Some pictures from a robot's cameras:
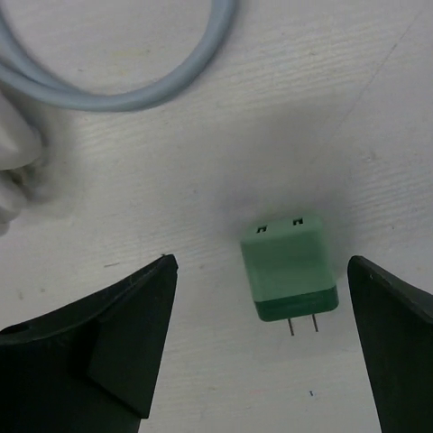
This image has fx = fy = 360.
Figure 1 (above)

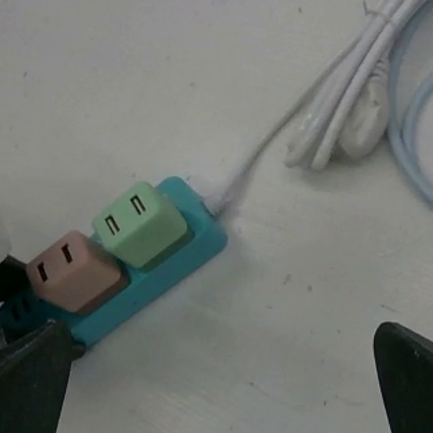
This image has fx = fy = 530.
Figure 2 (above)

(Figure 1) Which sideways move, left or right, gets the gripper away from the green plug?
left
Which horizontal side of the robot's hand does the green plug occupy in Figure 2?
left
